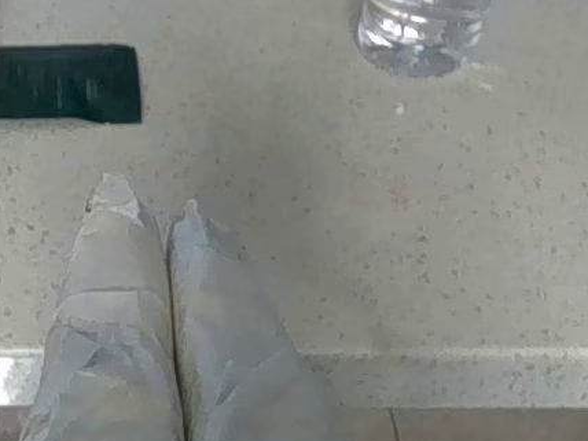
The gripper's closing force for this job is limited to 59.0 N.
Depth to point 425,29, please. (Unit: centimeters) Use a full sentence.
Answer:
The depth at point 425,29 is 48.6 cm.
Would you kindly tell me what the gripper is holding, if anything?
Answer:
Nothing
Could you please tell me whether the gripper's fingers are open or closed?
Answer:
The gripper looks closed, with its two fingers side by side and almost touching.
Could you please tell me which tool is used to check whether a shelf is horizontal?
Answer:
A spirit level
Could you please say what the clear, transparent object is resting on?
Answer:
The clear object is resting on the pale speckled surface.
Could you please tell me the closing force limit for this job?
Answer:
The closing force limit is 59.0 N.
